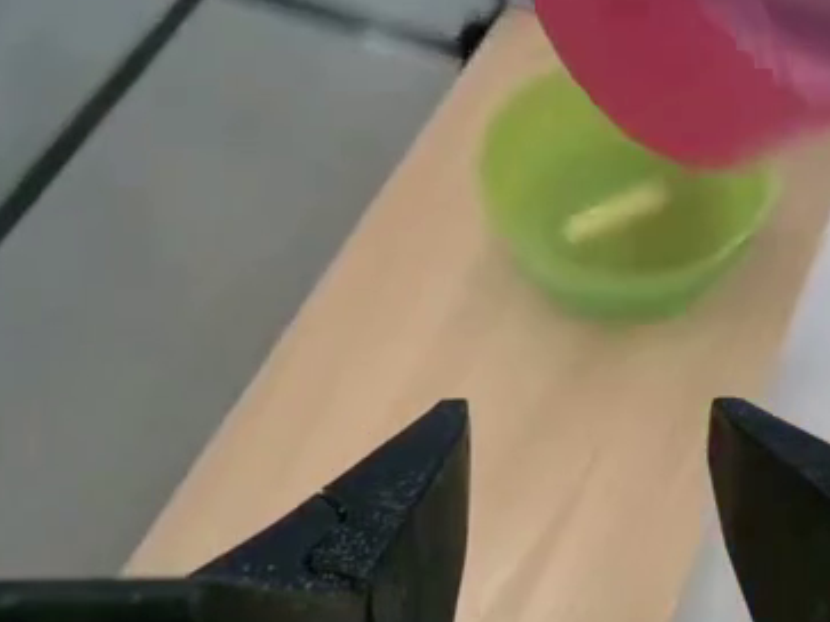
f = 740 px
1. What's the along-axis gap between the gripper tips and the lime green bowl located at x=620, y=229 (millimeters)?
230 mm.
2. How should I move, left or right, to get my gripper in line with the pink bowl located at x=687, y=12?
Right.
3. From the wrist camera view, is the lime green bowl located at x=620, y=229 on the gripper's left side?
No.
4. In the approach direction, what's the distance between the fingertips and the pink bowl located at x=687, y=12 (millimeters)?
126 mm.
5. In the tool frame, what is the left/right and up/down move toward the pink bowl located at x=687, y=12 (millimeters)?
Right 35 mm, up 62 mm.
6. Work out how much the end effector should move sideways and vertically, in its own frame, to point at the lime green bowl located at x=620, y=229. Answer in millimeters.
Right 33 mm, down 27 mm.
